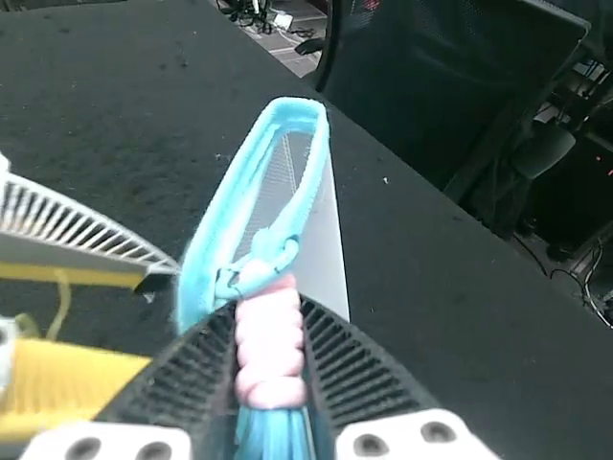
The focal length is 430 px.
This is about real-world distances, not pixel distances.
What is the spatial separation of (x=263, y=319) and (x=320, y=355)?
20 millimetres

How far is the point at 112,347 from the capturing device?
0.946 ft

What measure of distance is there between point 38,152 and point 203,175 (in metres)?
0.14

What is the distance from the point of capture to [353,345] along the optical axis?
0.352 feet

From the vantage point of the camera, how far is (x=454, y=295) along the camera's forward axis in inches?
15.38

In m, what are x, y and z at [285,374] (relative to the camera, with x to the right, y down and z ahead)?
(-0.007, 0.035, 0.104)

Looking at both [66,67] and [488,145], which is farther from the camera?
[488,145]

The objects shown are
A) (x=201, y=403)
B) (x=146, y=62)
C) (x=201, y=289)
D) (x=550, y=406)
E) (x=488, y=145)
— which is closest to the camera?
(x=201, y=403)

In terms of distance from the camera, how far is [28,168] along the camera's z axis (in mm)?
357

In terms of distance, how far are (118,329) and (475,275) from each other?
31.1cm

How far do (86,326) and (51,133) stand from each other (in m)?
0.20

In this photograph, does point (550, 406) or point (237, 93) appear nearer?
point (550, 406)

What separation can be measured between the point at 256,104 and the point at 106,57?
168 millimetres

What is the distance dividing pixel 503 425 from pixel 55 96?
0.49 meters

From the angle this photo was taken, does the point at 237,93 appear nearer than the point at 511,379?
No

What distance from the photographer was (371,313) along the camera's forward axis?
0.36 meters

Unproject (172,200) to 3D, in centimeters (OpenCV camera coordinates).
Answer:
(-12.3, -2.6, 37.4)

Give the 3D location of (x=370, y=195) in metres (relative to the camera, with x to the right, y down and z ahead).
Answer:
(0.056, -0.036, 0.442)

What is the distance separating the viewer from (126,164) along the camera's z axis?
38.6 cm

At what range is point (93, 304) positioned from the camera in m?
0.30

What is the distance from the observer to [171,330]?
0.31m

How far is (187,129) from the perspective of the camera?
43.1 centimetres

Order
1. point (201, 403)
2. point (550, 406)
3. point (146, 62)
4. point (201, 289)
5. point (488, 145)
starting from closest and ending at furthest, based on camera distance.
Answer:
point (201, 403), point (201, 289), point (550, 406), point (146, 62), point (488, 145)
